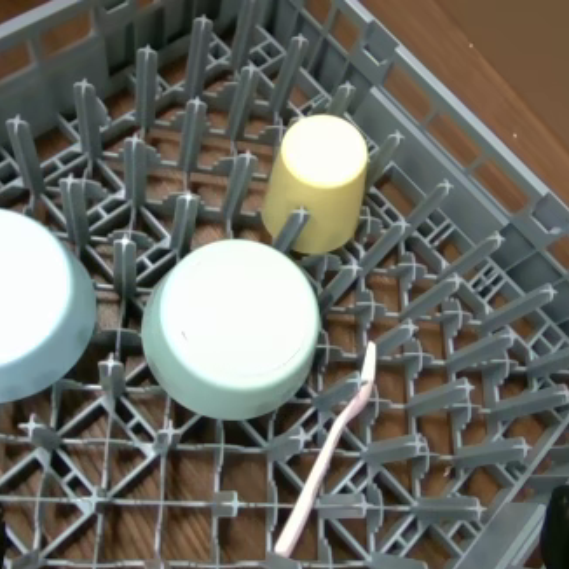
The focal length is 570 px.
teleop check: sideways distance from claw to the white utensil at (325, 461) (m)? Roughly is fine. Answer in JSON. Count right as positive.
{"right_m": 0.03}
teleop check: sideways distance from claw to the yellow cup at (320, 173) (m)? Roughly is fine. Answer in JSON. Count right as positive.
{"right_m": 0.03}
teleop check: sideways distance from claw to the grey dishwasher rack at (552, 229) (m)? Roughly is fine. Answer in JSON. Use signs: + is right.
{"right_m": 0.21}
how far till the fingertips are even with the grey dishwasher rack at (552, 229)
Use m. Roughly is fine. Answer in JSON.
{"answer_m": 0.35}
